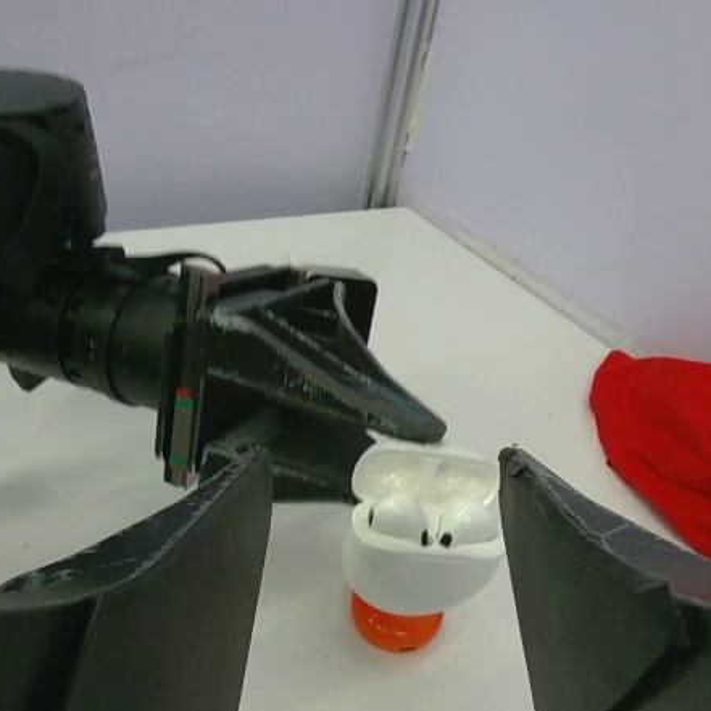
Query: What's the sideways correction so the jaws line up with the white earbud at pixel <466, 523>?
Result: From here, 2.3 centimeters to the right.
